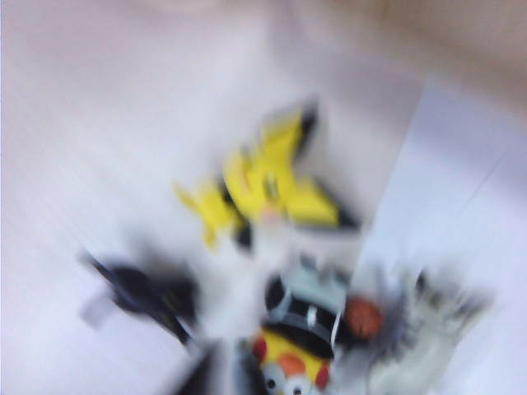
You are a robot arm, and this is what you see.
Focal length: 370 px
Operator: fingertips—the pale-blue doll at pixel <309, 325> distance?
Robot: The fingertips are 54mm from the pale-blue doll at pixel <309, 325>.
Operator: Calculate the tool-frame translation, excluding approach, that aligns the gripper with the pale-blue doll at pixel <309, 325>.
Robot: The in-plane displacement from the gripper axis to the pale-blue doll at pixel <309, 325> amounts to 24mm right and 35mm down.
